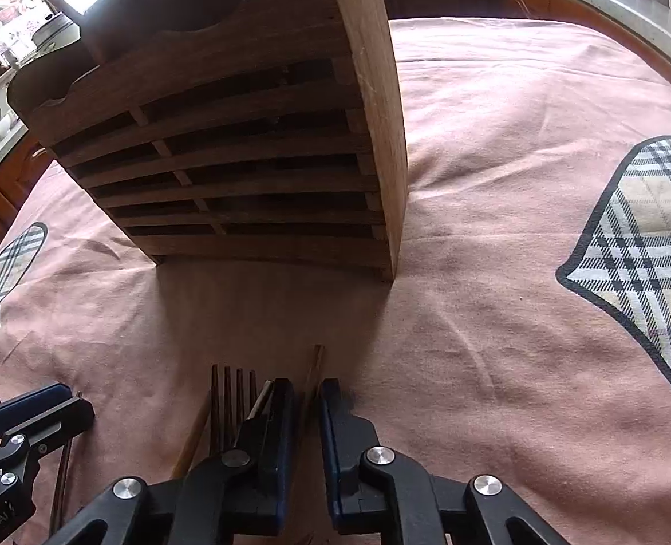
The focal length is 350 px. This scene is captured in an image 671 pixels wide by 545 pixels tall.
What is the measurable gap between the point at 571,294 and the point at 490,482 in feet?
0.297

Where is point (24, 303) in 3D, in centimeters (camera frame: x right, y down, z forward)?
(-24.9, 2.0, 20.1)

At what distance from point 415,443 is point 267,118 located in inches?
4.41

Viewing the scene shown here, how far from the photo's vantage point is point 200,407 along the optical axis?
0.128m

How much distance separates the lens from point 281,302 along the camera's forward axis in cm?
15.1

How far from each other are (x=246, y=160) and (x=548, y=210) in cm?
13.8

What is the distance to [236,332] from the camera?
14.7 centimetres

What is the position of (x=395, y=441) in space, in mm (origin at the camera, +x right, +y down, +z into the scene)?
(21, 56, 108)

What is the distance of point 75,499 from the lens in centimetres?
10.9

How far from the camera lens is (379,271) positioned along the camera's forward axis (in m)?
0.150

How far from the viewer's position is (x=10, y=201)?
698 mm

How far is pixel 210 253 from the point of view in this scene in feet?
0.544

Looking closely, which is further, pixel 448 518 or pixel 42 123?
pixel 42 123

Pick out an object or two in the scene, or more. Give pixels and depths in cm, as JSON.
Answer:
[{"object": "brown wooden chopstick", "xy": [315, 368], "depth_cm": 12.9}, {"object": "fork", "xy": [226, 398], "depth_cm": 12.9}]

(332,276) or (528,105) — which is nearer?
(332,276)

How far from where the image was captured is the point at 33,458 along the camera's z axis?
90 mm

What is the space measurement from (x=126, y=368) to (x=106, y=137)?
0.110 m

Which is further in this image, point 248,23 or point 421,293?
point 421,293
